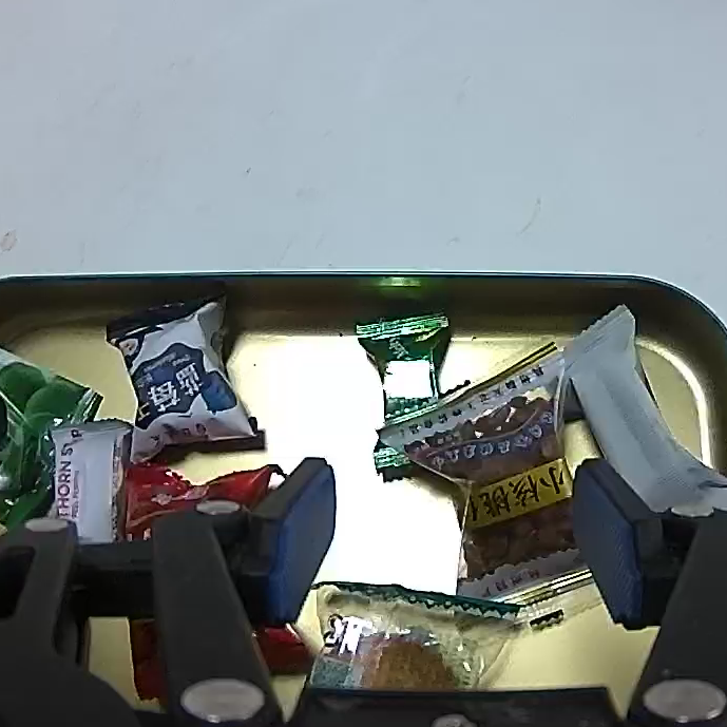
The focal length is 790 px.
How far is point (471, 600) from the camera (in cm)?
24.0
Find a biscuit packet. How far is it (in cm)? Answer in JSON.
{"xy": [493, 436], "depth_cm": 24.1}
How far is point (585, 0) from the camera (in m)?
0.38
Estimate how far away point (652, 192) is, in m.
0.32
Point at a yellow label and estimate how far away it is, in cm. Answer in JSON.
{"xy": [511, 497], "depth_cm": 23.0}
